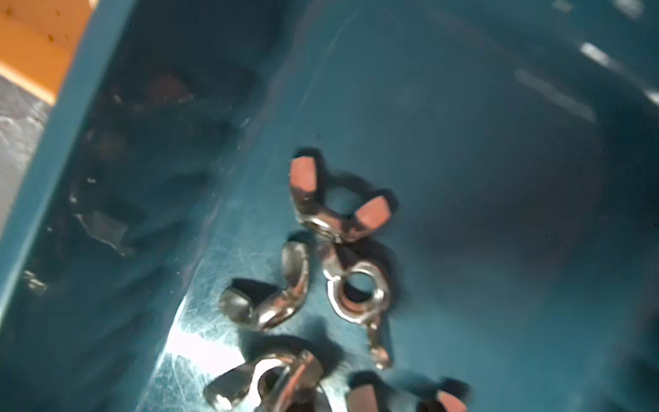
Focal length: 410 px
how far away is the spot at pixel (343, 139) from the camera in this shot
12.7cm
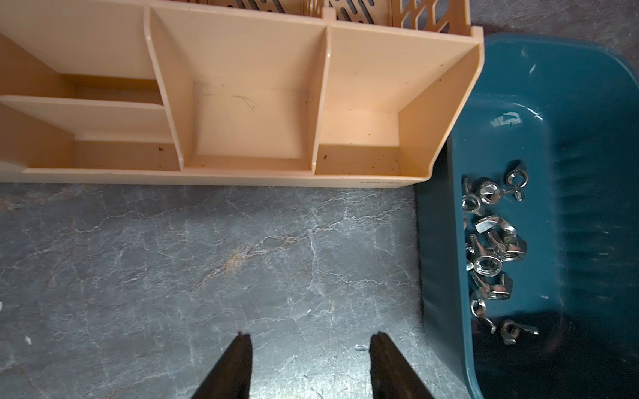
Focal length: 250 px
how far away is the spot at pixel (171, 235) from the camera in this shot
18.9cm
